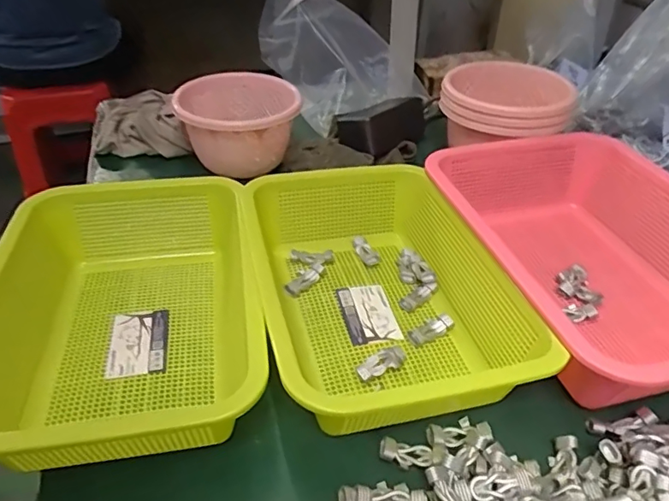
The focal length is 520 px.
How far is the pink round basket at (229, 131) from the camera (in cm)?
63.2
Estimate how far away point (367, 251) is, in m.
0.507
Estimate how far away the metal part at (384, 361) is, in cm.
40.3
